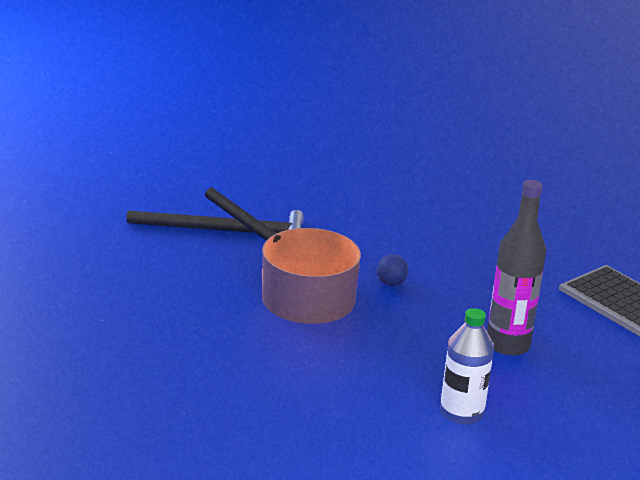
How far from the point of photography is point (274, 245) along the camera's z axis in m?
2.30

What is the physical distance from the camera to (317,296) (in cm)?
219.7

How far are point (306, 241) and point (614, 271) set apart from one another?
1.894 feet

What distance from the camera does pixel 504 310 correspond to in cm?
214.2

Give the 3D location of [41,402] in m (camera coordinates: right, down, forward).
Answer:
(-0.424, 0.248, 1.986)

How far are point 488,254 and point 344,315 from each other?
371 mm

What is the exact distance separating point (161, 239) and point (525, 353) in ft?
2.36

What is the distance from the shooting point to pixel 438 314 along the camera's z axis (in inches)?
89.59

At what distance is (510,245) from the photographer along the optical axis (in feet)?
6.87

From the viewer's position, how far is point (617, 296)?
2333mm

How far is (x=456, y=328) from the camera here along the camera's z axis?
2239mm

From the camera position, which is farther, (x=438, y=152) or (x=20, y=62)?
(x=20, y=62)

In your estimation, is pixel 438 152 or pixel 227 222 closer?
pixel 227 222

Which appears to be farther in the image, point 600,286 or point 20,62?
point 20,62

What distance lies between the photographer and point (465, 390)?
1.97m

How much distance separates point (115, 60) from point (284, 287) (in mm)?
1229

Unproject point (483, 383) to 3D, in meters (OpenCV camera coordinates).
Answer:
(0.248, 0.217, 1.974)
